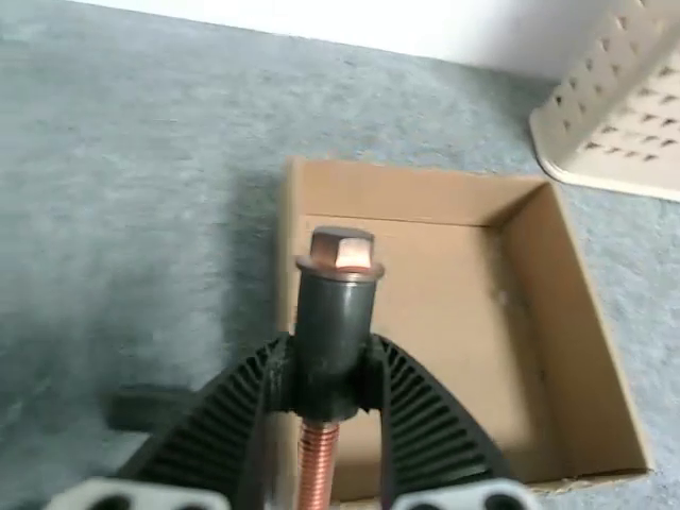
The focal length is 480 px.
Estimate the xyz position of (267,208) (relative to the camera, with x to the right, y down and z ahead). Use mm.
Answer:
(-49, -27, 278)

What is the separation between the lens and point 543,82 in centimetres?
42.7

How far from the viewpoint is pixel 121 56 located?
305 mm

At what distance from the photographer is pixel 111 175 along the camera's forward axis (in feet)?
0.858

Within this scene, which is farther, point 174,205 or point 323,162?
point 174,205

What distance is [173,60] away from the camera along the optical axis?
12.44 inches

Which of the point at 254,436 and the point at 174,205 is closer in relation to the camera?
the point at 254,436

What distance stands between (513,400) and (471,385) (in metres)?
0.025

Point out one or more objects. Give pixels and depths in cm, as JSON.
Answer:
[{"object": "cardboard box", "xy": [446, 319], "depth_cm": 27.1}, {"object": "white perforated basket", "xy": [627, 117], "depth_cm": 32.1}, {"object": "black sleeve", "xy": [333, 330], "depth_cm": 10.7}, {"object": "copper bolt", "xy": [340, 252], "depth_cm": 10.3}]

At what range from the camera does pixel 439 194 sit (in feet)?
0.909

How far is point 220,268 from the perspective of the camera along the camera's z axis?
0.823 feet

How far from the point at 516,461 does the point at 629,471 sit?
5.0 cm

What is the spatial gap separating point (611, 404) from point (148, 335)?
0.713 ft

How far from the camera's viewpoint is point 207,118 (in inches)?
11.79

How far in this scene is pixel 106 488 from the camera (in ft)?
0.221

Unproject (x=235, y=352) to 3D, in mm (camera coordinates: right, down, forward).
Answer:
(-56, 46, 231)

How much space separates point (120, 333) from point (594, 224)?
31.6cm

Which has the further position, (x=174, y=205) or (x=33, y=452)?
(x=174, y=205)
